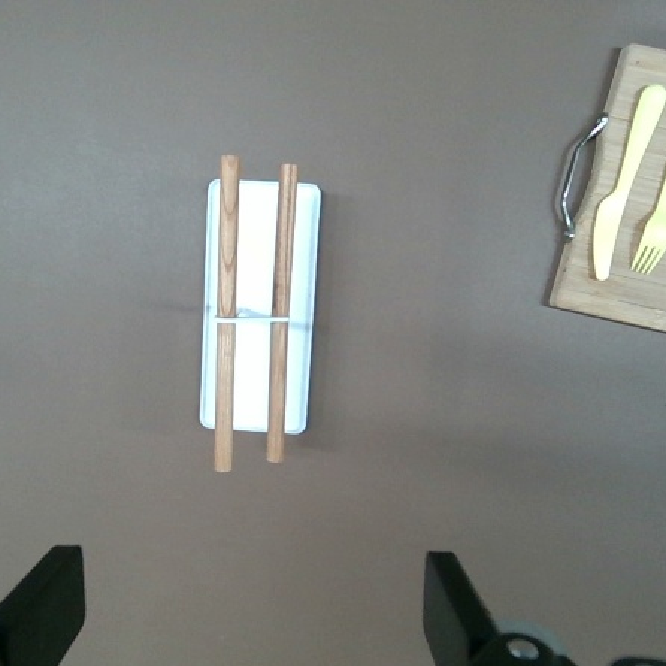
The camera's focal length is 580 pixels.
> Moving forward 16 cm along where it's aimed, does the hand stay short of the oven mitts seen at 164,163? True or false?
oven mitts not found
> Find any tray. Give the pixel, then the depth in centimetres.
308,299, 55 cm
